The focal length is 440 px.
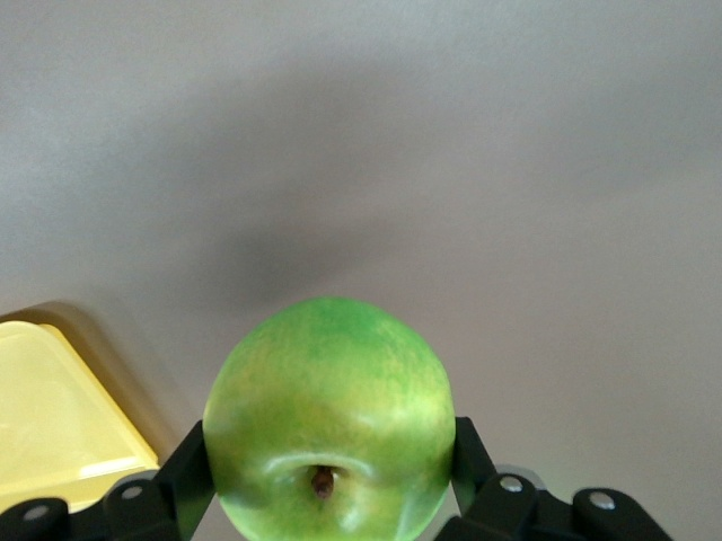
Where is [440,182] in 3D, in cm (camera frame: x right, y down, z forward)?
(6.3, -7.5, 36.0)

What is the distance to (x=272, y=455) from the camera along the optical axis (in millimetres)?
116

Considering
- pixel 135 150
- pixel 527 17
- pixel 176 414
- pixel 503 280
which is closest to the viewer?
pixel 527 17

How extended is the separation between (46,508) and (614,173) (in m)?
0.400

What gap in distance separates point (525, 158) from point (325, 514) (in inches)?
12.23

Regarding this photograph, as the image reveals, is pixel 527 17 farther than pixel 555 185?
No

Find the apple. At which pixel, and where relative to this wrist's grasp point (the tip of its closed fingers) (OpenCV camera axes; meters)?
[329, 418], offset (0.002, -0.021, -0.050)

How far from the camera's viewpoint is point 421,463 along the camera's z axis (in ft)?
0.396

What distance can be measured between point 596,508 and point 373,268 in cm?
31.1

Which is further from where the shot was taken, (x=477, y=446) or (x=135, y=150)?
(x=135, y=150)

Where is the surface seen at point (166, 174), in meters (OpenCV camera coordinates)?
(-0.164, -0.082, 0.361)

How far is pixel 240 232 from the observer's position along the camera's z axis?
385 mm

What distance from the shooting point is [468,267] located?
39.7cm

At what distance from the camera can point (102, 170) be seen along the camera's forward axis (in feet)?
1.181

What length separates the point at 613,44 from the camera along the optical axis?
310 millimetres

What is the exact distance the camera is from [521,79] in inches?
12.68

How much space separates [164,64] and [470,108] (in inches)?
9.15

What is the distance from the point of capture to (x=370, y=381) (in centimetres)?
11.9
